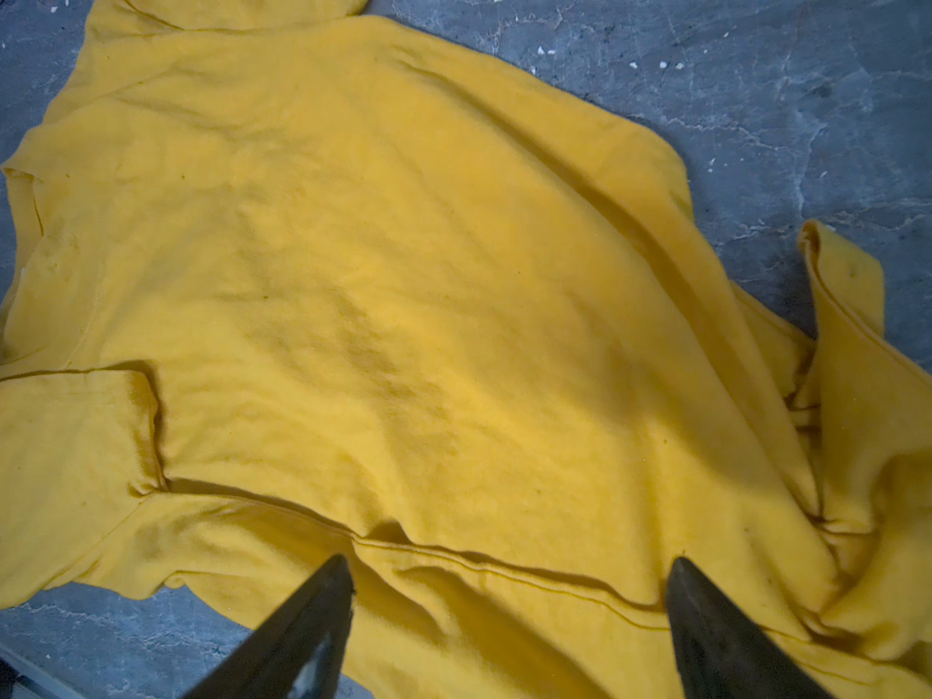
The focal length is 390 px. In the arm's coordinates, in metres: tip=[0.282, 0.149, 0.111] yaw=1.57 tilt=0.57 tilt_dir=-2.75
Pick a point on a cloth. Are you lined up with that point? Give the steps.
Cloth: pixel (377, 324)
Where the gripper would land: (568, 474)
Gap right in the picture ≈ -0.102 m
Gap up in the picture ≈ 0.070 m
Picture right, in the arm's axes = (cos(yaw), sin(yaw)) = (cos(1.57), sin(1.57)) = (0.001, 1.000)
Picture up, in the arm's axes = (-sin(yaw), cos(yaw)) = (-1.000, 0.001)
Move = gap right * picture right + gap up * picture up = -0.102 * (0.001, 1.000) + 0.070 * (-1.000, 0.001) = (-0.070, -0.102) m
Goal = tip + move = (0.282, 0.149) + (-0.070, -0.102) = (0.212, 0.047) m
Length of the move = sqrt((-0.070)^2 + (-0.102)^2) = 0.124 m
Lined up (within 0.02 m)? 0.124 >= 0.02, so no
